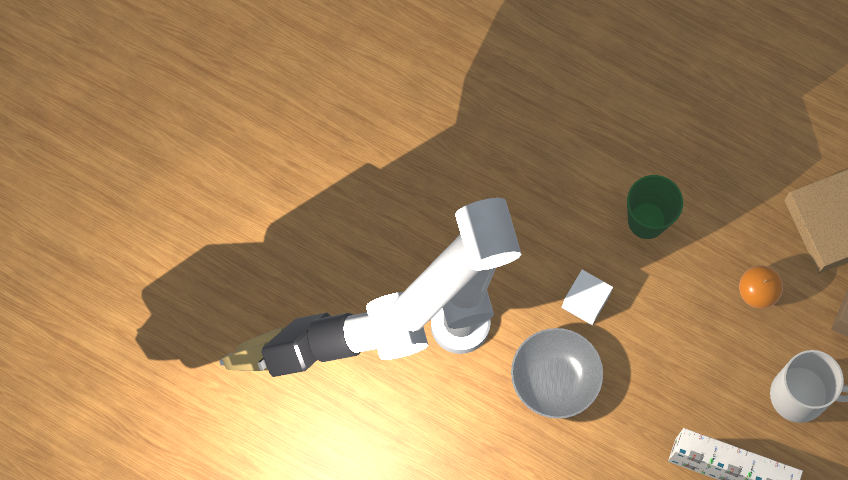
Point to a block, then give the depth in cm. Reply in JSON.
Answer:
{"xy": [587, 297], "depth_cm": 306.7}

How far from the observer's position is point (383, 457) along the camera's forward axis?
3.052 metres

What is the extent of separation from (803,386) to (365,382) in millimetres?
666

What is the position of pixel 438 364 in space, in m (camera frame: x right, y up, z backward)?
(0.022, -0.190, -3.091)

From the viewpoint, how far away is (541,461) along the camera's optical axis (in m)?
3.054

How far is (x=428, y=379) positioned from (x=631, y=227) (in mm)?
391

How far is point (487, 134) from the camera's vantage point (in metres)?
3.191

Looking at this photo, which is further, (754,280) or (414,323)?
(754,280)

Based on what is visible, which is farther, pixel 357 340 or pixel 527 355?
pixel 527 355

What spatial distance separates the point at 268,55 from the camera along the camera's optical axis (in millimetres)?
3222

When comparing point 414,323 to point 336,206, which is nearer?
point 414,323

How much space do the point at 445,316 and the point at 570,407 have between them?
0.274 metres

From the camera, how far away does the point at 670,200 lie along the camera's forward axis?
122.32 inches

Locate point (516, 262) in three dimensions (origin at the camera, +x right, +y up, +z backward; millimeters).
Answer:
(143, -35, -3136)

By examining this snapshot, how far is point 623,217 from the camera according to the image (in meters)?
3.158

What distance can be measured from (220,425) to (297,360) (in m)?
0.318

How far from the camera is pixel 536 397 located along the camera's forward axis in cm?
307.1

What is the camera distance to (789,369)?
121.77 inches
